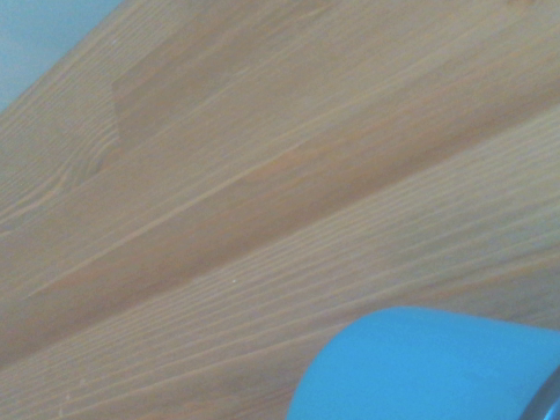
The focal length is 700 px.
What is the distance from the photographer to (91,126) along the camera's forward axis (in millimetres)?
394

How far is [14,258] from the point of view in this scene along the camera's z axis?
43.6 cm

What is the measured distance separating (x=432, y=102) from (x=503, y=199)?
0.04 metres

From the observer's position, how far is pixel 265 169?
0.983ft

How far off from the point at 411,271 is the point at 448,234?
0.063 feet

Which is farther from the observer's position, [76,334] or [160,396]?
[76,334]

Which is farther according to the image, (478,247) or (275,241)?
(275,241)

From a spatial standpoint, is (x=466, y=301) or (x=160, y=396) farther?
(x=160, y=396)

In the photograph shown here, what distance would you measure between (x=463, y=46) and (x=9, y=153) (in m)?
0.32

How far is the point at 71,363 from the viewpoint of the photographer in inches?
14.99

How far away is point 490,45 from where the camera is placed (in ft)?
0.77

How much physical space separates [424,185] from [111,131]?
19.8 cm

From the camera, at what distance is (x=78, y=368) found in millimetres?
376

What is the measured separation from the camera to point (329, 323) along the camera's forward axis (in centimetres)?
26.8

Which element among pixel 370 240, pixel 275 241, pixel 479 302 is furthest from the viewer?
pixel 275 241

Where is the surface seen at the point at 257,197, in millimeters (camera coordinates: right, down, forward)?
(-10, -5, 301)

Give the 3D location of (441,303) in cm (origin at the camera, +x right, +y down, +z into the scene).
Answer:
(5.5, 3.2, 23.7)

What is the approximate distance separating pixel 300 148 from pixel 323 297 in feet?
0.20

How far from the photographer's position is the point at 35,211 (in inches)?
16.74

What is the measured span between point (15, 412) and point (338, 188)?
26.0cm

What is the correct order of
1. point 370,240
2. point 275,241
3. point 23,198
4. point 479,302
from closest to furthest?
point 479,302, point 370,240, point 275,241, point 23,198

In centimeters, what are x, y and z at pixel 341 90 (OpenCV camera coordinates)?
(2.4, -4.7, 27.6)

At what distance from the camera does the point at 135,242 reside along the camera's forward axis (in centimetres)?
35.5
